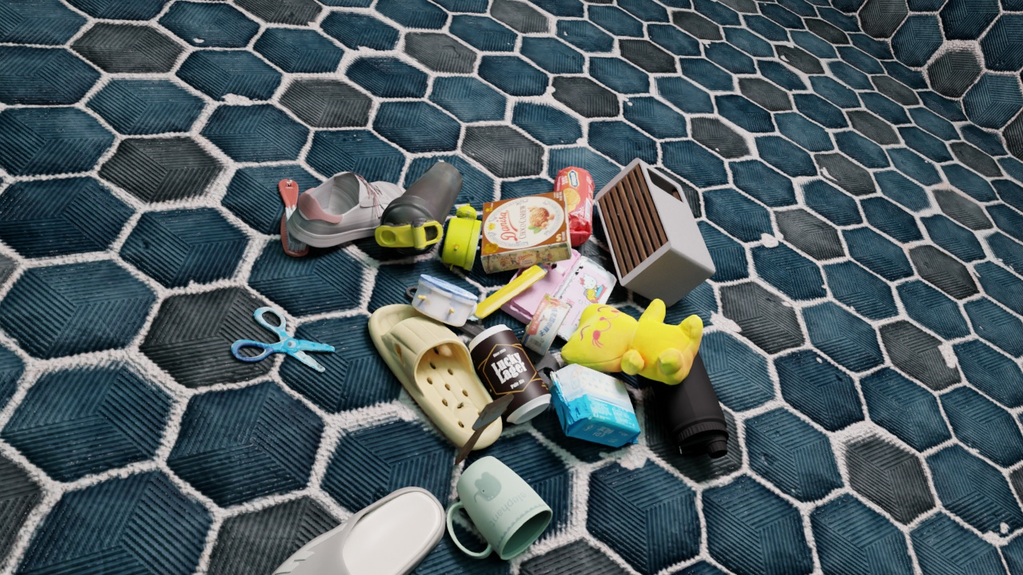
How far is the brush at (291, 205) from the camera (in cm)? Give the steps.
Edges: (284, 178), (297, 257)
True size across the line of sight ~ 12.5 cm
Size in the image = sqrt((297 - 284)**2 + (257 - 178)**2) = 80 px
Focal length ~ 730 px
Distance from the camera = focal length * true size / size in the image = 730 * 12.5 / 80 = 114.1 cm
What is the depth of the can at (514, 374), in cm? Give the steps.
Edges: (483, 331), (534, 417)
True size across the line of sight ~ 14.0 cm
Size in the image = sqrt((534 - 483)**2 + (417 - 331)**2) = 100 px
Distance from the camera = focal length * true size / size in the image = 730 * 14.0 / 100 = 102.2 cm
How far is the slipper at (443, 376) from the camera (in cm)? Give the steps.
Edges: (388, 305), (492, 443)
True size across the line of sight ~ 23.9 cm
Size in the image = sqrt((492 - 388)**2 + (443 - 305)**2) = 173 px
Distance from the camera = focal length * true size / size in the image = 730 * 23.9 / 173 = 100.8 cm
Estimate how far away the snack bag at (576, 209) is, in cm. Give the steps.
Edges: (563, 168), (586, 241)
True size across the line of sight ~ 14.0 cm
Size in the image = sqrt((586 - 563)**2 + (241 - 168)**2) = 77 px
Distance from the camera = focal length * true size / size in the image = 730 * 14.0 / 77 = 132.7 cm
